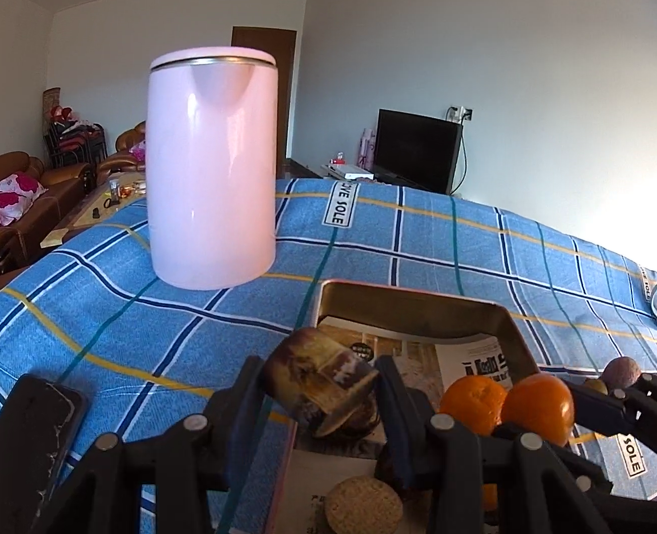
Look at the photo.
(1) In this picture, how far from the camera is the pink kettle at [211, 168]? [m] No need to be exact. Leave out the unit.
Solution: 0.23
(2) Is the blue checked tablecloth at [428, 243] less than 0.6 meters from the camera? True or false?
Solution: True
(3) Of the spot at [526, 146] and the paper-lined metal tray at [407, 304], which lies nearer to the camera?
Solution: paper-lined metal tray at [407, 304]
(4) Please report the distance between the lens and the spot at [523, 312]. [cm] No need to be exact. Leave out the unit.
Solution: 29
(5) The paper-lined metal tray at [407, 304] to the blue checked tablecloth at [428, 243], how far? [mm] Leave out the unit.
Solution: 172
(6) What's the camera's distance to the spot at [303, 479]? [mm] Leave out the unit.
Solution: 127
